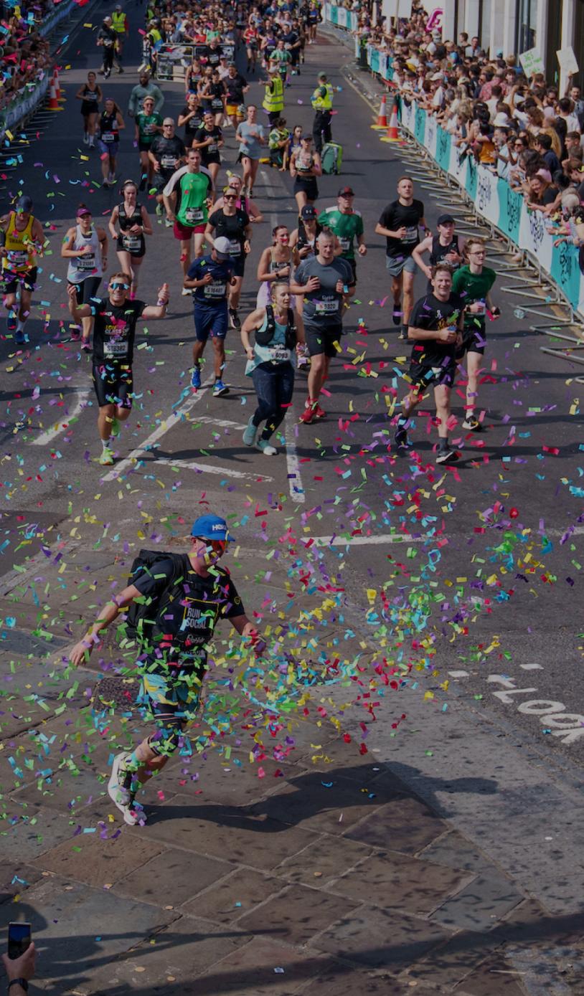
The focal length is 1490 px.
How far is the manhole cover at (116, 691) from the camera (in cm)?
1025.0
